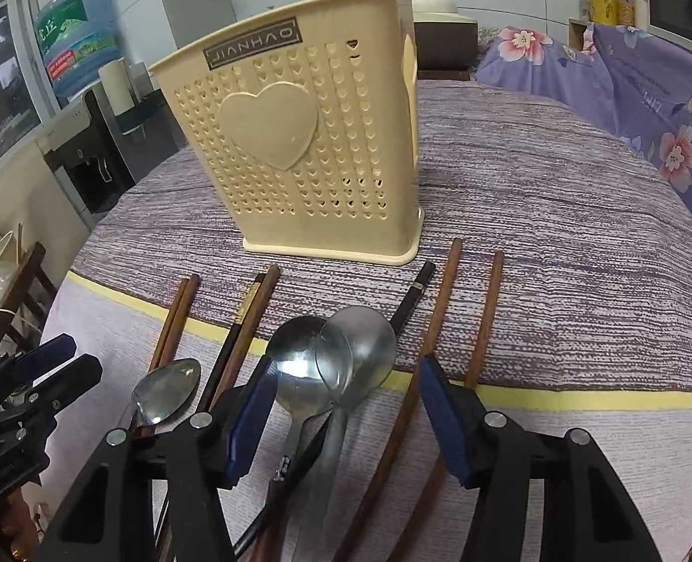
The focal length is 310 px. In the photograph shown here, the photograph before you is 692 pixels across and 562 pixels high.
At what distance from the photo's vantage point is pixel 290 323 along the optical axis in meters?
0.152

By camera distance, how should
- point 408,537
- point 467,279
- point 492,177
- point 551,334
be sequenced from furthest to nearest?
1. point 492,177
2. point 467,279
3. point 551,334
4. point 408,537

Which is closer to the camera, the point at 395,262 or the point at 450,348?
the point at 450,348

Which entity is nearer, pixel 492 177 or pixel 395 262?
pixel 395 262

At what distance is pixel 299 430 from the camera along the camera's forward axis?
0.438ft

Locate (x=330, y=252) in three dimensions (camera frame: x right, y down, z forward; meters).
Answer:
(-0.010, -0.019, 0.204)

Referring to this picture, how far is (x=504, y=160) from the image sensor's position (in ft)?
0.822

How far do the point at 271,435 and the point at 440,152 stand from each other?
282 millimetres

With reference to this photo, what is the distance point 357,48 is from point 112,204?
3.594ft

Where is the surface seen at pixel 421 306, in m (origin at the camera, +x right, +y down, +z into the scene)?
(0.042, 0.014, 0.168)

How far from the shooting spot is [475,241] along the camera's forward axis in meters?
0.192

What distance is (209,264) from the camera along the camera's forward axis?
0.754 ft

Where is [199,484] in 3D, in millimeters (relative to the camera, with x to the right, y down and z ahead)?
(-32, 45, 50)

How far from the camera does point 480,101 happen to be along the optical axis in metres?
0.366

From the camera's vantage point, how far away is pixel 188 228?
0.892 ft

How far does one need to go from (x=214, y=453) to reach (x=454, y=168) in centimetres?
27.4

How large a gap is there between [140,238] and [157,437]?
0.294m

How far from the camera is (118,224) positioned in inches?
12.80

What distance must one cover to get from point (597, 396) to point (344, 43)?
0.651ft

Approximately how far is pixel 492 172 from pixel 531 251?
0.100 meters

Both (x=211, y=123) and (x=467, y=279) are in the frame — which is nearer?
(x=211, y=123)

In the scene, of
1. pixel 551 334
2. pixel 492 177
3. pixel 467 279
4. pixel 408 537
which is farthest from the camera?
pixel 492 177

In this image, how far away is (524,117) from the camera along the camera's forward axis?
1.036 ft
